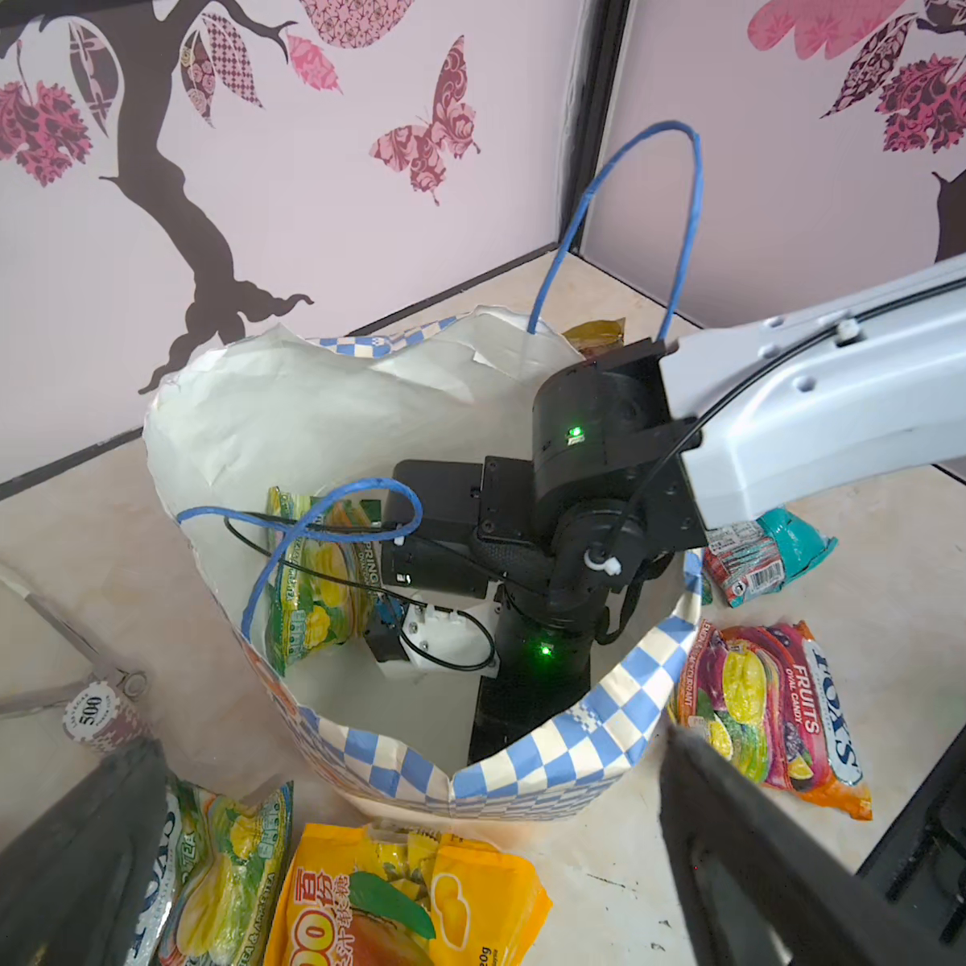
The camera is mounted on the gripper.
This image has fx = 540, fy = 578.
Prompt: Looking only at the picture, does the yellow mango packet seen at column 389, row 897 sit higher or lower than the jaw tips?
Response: lower

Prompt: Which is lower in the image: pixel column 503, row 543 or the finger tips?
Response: the finger tips

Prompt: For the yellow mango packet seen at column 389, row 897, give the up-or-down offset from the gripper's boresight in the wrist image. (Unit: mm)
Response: down by 264

